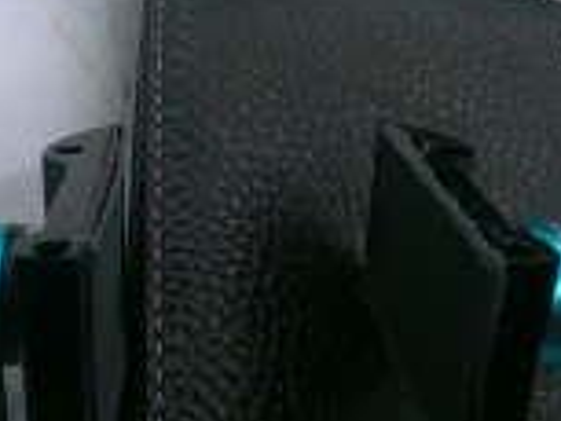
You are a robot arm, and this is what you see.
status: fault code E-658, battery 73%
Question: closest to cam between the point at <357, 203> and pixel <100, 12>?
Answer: the point at <357, 203>

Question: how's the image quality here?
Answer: it's fairly dark and a bit blurry, with low detail.

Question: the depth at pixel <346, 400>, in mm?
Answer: approx. 91 millimeters

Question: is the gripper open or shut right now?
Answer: it's open, with a wide gap between the jaws.

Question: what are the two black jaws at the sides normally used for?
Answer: gripping and holding things

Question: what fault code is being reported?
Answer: E-658

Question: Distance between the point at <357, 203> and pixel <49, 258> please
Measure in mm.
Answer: approx. 47 millimeters

